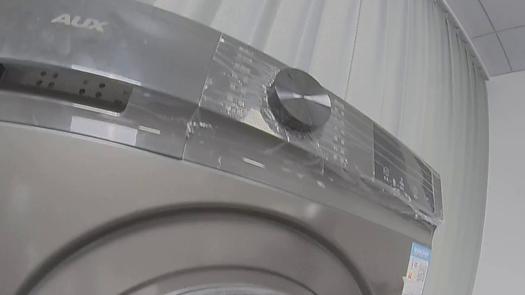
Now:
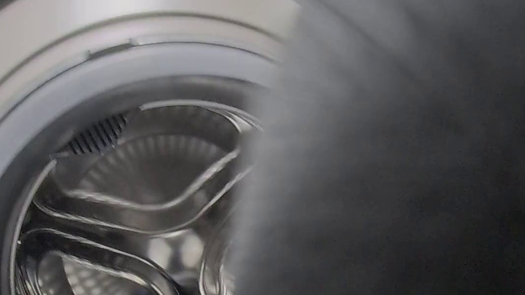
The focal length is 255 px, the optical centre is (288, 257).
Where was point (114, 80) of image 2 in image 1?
out of view
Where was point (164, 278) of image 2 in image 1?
out of view
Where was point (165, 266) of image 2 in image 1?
out of view
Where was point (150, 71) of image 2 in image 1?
out of view
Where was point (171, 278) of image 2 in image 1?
out of view
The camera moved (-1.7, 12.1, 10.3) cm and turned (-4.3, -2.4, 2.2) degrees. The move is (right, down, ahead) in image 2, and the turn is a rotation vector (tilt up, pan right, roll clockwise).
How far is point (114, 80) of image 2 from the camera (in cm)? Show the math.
In image 1: out of view, so can't triangulate
Estimated depth ~ 8.3 cm
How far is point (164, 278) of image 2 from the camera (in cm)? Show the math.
In image 1: out of view, so can't triangulate
Estimated depth ~ 38.1 cm
